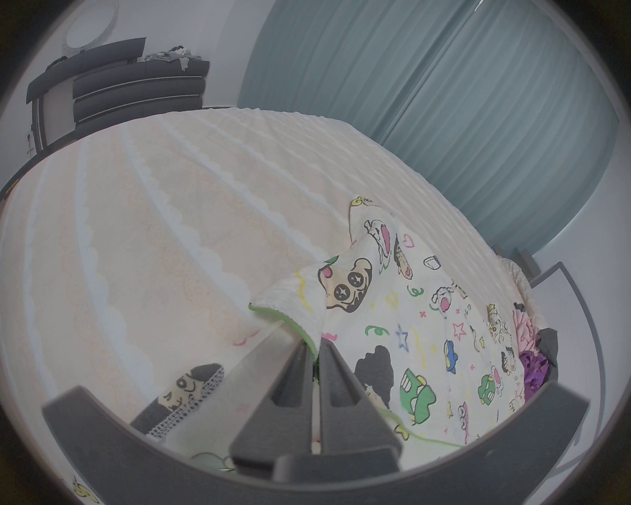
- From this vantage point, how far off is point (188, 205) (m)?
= 0.13
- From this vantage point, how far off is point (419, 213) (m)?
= 0.38
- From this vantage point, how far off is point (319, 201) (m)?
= 0.21
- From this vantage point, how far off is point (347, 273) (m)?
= 0.13
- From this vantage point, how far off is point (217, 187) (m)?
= 0.16
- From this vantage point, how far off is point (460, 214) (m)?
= 0.79
